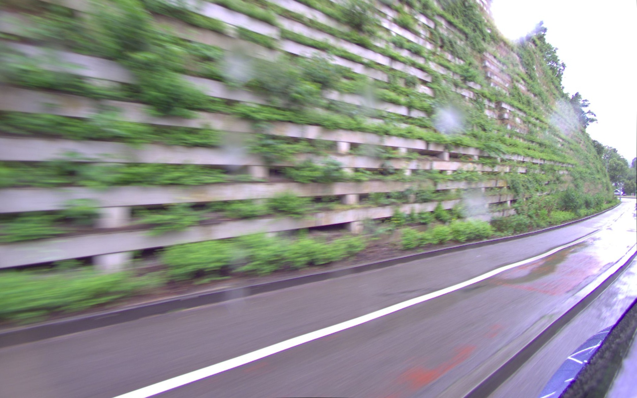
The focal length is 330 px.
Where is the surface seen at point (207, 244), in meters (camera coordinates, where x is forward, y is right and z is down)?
(5.47, -1.78, 0.78)

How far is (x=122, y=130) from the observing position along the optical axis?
421 cm

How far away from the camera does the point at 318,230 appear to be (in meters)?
6.86

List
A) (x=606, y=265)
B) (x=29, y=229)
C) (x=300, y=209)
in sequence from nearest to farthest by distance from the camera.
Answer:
(x=29, y=229), (x=300, y=209), (x=606, y=265)

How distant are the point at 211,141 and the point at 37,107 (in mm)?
2195

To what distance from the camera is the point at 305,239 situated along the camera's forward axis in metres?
6.20

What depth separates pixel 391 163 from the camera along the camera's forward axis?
27.2 feet

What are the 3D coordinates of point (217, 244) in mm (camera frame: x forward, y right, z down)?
(5567, -1642, 808)

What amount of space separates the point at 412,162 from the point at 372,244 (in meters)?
3.06

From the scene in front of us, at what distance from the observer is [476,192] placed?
37.4 ft

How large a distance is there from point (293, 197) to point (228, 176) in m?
1.24

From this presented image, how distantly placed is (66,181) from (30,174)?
357mm

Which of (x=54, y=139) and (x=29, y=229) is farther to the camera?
(x=54, y=139)

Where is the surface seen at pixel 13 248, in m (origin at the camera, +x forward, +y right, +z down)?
(3.70, -3.38, 0.58)

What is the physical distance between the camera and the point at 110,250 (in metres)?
4.33

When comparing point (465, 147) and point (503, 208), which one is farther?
point (503, 208)

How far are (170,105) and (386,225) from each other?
5434 millimetres

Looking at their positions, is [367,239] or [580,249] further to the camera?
[580,249]

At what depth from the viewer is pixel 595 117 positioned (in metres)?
63.8

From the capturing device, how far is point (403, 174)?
8.87 m

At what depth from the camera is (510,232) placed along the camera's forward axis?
1063 cm

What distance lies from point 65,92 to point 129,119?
2.57 ft

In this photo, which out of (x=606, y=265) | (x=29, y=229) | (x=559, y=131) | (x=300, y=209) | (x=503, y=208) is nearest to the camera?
(x=29, y=229)
